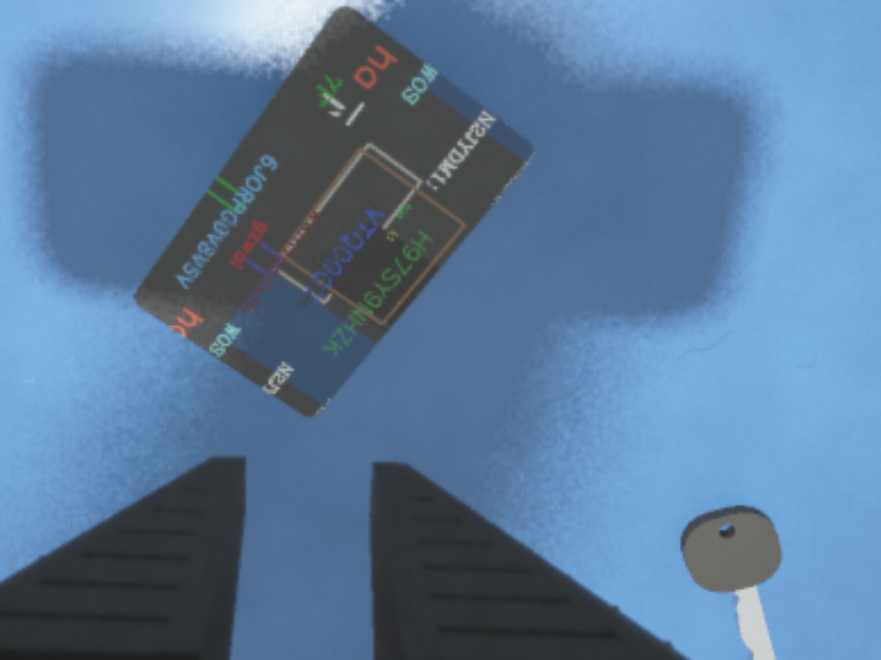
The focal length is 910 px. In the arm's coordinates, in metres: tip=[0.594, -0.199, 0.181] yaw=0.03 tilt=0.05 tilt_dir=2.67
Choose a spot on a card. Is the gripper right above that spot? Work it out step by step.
Card: pixel (333, 215)
Spot straight below the gripper: (337, 243)
Offset right in the image ≈ -0.002 m
Offset up in the image ≈ 0.006 m
Image right, in the arm's axes = (cos(yaw), sin(yaw)) = (cos(0.03), sin(0.03)) = (1.000, 0.030)
Image up, in the arm's axes = (-sin(yaw), cos(yaw)) = (-0.030, 1.000)
Move = offset right · image right + offset up · image up = -0.002 · (1.000, 0.030) + 0.006 · (-0.030, 1.000) = (-0.002, 0.006) m
Target = tip + move = (0.594, -0.199) + (-0.002, 0.006) = (0.592, -0.193) m
Length of the move = √((-0.002)² + 0.006²) = 0.006 m
Lined up (within 0.02 m)? 0.006 < 0.02, so yes
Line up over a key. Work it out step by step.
Key: pixel (736, 570)
Spot straight below the gripper: (337, 243)
Offset right in the image ≈ 0.105 m
Offset up in the image ≈ -0.082 m
Image right, in the arm's axes = (cos(yaw), sin(yaw)) = (cos(0.03), sin(0.03)) = (1.000, 0.030)
Image up, in the arm's axes = (-sin(yaw), cos(yaw)) = (-0.030, 1.000)
Move = offset right · image right + offset up · image up = 0.105 · (1.000, 0.030) + (-0.082) · (-0.030, 1.000) = (0.107, -0.079) m
Target = tip + move = (0.594, -0.199) + (0.107, -0.079) = (0.701, -0.278) m
Length of the move = √(0.107² + (-0.079)²) = 0.133 m
Already lined up (within 0.02 m)? 0.133 ≥ 0.02, so no
